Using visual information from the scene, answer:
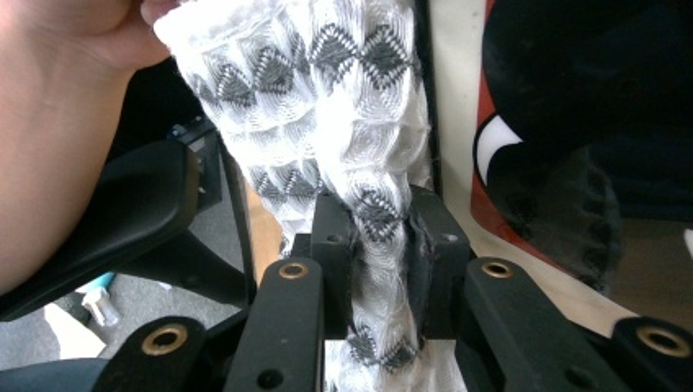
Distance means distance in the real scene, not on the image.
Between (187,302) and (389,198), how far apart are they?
1.27 meters

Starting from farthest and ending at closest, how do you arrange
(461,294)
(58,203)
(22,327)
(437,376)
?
1. (22,327)
2. (58,203)
3. (437,376)
4. (461,294)

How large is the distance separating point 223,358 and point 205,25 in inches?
2.86

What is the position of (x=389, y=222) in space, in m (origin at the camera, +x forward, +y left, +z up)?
(0.087, -0.011, -0.007)

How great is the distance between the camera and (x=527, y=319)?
57 mm

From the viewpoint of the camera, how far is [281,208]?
0.11 metres

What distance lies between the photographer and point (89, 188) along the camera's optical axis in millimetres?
259

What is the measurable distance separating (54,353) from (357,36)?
1725 mm

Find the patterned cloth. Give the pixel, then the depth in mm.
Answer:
(342, 105), 81 mm

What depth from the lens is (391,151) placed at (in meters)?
0.08

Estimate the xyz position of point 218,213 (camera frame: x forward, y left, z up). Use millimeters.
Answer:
(1302, 467, -64)

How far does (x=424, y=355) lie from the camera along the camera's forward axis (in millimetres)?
95

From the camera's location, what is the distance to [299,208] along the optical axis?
0.11 meters

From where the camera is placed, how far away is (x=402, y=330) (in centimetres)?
9.0

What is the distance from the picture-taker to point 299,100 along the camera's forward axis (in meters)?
0.09

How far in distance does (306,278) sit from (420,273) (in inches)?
1.13

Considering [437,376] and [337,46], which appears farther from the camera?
[437,376]

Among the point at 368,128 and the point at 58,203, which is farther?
the point at 58,203
